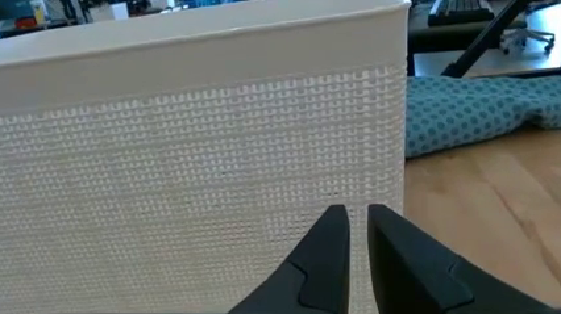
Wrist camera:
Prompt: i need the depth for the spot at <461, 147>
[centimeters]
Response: 52.9 cm

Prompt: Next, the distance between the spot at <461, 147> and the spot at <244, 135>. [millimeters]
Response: 408 mm

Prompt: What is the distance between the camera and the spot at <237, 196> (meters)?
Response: 0.223 m

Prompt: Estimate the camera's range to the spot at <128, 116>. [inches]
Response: 8.1 in

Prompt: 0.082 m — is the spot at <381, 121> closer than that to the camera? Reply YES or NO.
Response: NO

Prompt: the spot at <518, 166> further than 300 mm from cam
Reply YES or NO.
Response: YES

